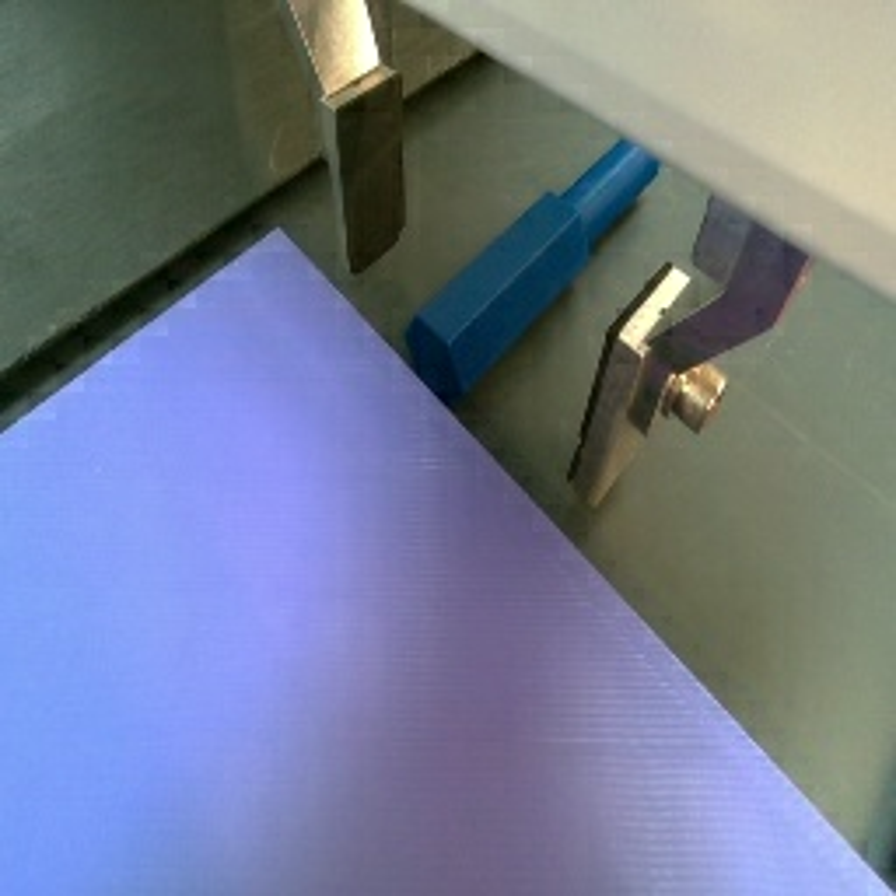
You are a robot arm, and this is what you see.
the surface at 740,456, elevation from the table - 0.0 centimetres
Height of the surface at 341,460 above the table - 5.4 centimetres
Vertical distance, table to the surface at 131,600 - 5.4 centimetres
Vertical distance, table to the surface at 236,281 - 5.4 centimetres
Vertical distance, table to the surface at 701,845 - 5.4 centimetres
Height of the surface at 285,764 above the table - 5.4 centimetres
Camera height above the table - 11.9 centimetres
